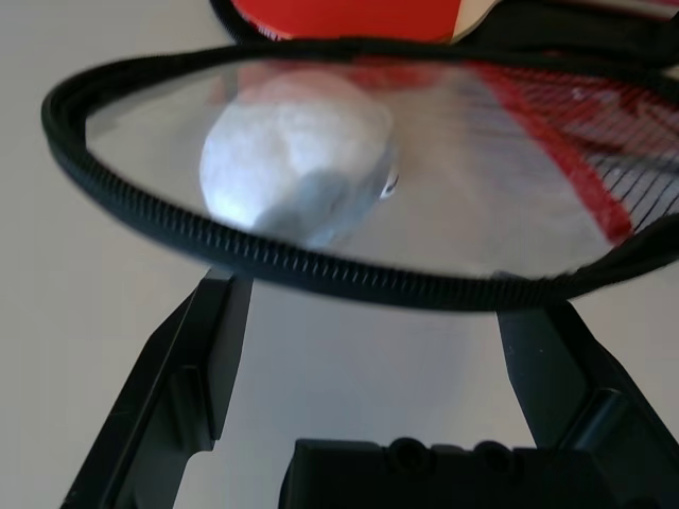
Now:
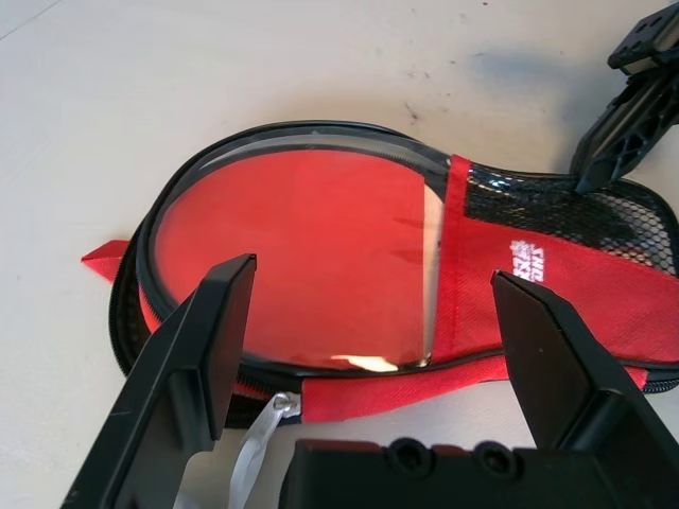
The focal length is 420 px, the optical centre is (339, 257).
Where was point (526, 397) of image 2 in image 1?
on the gripper
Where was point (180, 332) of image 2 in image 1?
on the gripper
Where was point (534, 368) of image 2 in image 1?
on the gripper
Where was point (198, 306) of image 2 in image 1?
on the gripper
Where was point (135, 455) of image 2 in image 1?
on the gripper
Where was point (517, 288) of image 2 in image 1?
on the gripper
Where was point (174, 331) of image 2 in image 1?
on the gripper
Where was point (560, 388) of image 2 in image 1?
on the gripper
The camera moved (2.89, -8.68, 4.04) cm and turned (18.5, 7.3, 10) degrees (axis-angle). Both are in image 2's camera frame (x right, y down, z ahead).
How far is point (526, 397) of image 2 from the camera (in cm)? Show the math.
Match in image 1: it moves with the camera, so can't triangulate
Depth ≈ 10.1 cm
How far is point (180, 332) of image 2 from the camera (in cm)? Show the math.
Match in image 1: it moves with the camera, so can't triangulate
Depth ≈ 8.6 cm
